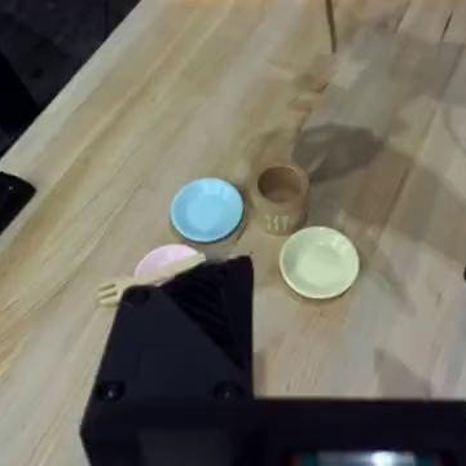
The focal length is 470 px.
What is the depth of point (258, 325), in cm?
46.2
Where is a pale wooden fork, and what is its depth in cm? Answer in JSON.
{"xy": [111, 289], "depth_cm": 48.6}
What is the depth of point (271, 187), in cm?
48.6
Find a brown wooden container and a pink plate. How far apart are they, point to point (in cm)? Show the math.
Brown wooden container: at (278, 181), depth ≈ 48.4 cm
Pink plate: at (170, 253), depth ≈ 49.4 cm
Offset in the image plane ≈ 13.5 cm
Depth offset = 49.4 − 48.4 = 1.0 cm
Total distance = √(offset in the image plane² + depth offset²) = √(13.5² + 1.0²) = 13.5 cm
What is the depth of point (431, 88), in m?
0.585
